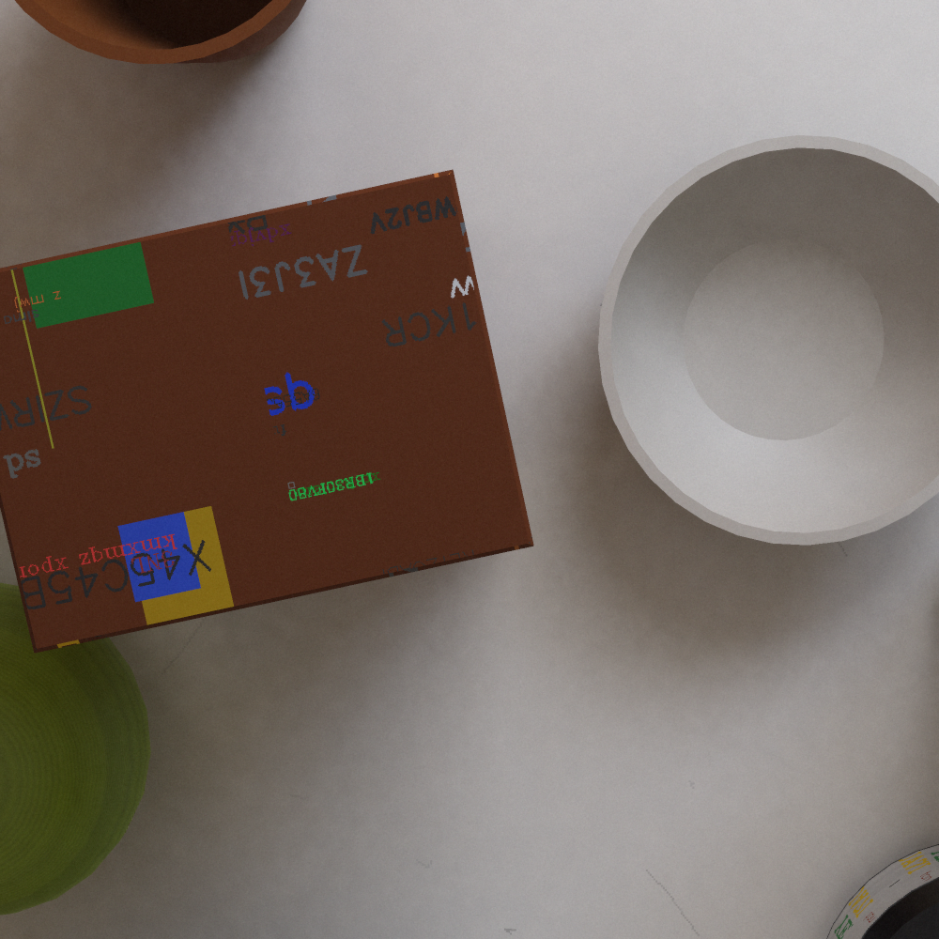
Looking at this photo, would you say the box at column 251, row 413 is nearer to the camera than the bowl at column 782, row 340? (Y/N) Y.
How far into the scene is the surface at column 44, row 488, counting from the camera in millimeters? 372
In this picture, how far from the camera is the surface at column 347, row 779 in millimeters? 551
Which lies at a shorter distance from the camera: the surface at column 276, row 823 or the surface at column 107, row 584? surface at column 107, row 584
